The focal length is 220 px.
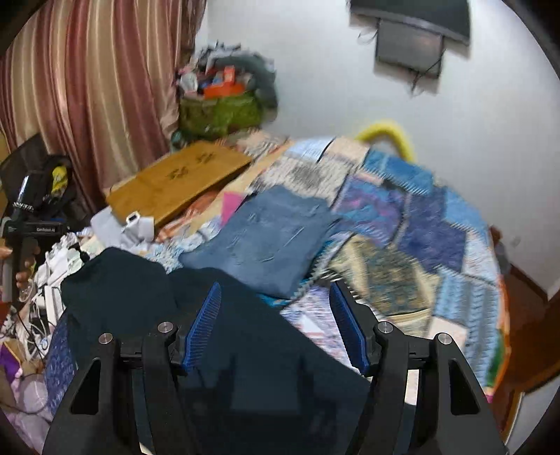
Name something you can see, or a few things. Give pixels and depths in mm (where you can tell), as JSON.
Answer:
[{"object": "striped curtain", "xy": [87, 88]}, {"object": "green bag", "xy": [220, 111], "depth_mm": 1274}, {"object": "brown board", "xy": [178, 182], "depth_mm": 659}, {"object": "patchwork quilt", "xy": [402, 224], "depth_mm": 496}]

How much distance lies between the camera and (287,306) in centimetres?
29.5

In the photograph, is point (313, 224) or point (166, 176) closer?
point (313, 224)

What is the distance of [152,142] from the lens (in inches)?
53.14

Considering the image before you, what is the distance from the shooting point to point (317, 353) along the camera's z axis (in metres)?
0.213

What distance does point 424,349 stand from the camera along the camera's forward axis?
0.199ft

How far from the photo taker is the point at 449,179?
1.063 m

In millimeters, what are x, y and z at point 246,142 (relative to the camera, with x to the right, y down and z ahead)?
(-139, -418, 943)

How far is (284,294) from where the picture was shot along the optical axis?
295 millimetres

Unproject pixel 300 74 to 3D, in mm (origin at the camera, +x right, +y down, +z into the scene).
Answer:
(172, -1116, 1224)

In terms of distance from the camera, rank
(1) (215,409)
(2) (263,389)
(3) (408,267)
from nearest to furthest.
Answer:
(1) (215,409) < (2) (263,389) < (3) (408,267)

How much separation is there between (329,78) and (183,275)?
1459mm

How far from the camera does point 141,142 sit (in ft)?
4.184

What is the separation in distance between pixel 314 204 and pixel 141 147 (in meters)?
1.462

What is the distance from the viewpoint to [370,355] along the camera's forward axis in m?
0.063

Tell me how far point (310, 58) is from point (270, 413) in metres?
1.664

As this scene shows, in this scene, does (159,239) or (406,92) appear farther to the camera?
(406,92)

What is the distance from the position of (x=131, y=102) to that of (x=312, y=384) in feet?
5.725
